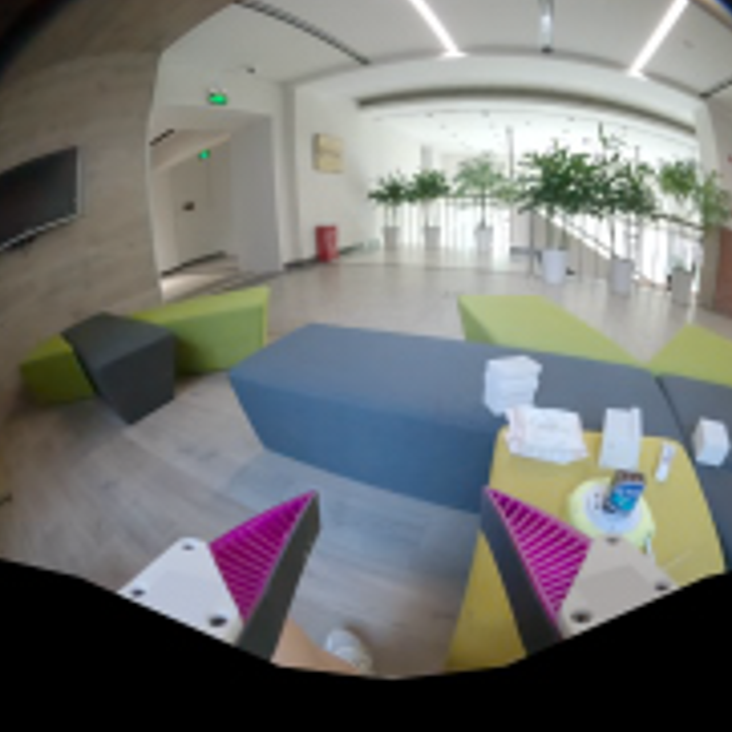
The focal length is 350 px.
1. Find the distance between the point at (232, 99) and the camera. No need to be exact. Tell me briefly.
Along the camera's viewing axis, the point at (232, 99) is 345 centimeters out.
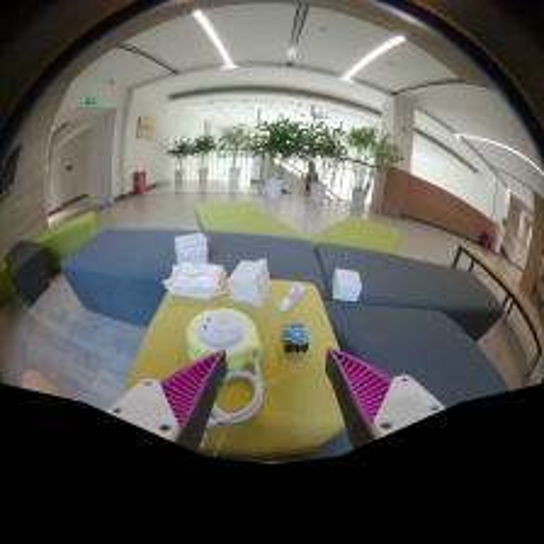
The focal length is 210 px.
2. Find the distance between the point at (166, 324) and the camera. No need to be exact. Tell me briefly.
Along the camera's viewing axis, the point at (166, 324) is 43 centimeters out.
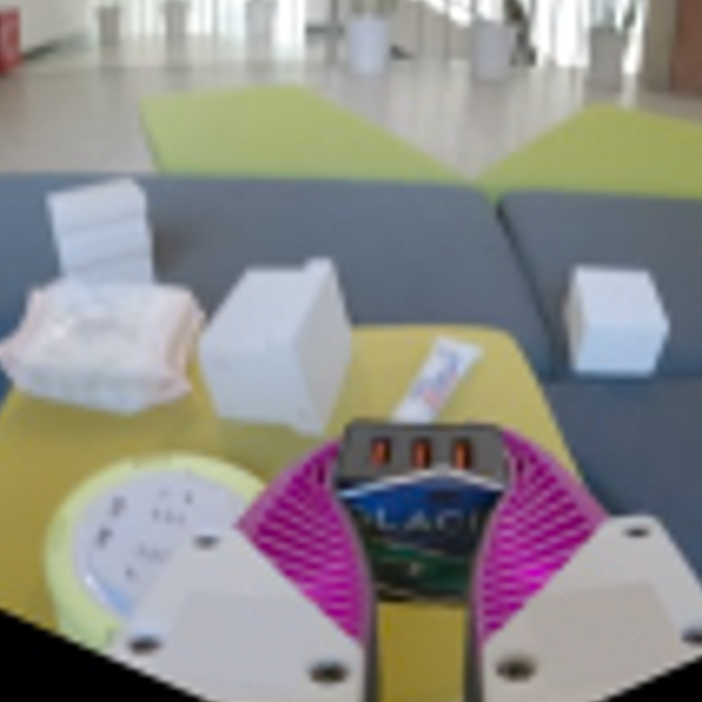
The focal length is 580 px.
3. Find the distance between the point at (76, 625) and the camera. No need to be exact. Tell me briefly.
Along the camera's viewing axis, the point at (76, 625) is 24 centimeters out.
